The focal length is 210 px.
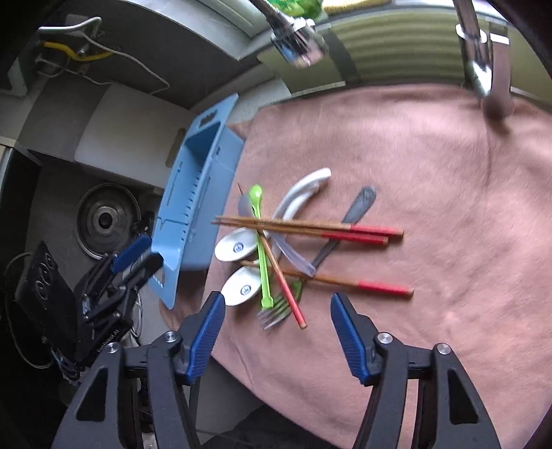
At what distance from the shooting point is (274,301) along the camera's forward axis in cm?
22.4

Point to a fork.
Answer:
[274,313]

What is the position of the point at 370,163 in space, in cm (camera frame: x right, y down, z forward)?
(9.1, -7.6, 18.6)

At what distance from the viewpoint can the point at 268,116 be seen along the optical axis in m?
0.316

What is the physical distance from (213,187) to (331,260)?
0.220 metres

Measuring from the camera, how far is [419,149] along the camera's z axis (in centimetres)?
15.2

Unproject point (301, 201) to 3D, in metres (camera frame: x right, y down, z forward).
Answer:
(0.025, -0.039, 0.216)

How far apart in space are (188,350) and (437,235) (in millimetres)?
183

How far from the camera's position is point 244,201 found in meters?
0.285

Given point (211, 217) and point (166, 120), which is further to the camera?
point (166, 120)

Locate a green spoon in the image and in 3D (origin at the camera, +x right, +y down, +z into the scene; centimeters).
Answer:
[263,263], at (-1.5, 2.4, 22.7)

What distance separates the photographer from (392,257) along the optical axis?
0.159 m

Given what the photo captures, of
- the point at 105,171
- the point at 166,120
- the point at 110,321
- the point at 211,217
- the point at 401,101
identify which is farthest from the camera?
the point at 166,120

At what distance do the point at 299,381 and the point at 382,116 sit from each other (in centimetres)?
29.6

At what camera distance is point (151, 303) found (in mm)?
566

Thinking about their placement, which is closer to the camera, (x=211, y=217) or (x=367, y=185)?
(x=367, y=185)

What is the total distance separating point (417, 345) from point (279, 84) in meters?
0.489

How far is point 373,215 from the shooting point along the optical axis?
0.580 feet

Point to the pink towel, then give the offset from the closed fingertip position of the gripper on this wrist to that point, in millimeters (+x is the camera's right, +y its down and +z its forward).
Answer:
(431, 173), offset (134, -95, 15)

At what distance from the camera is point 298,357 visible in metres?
0.194
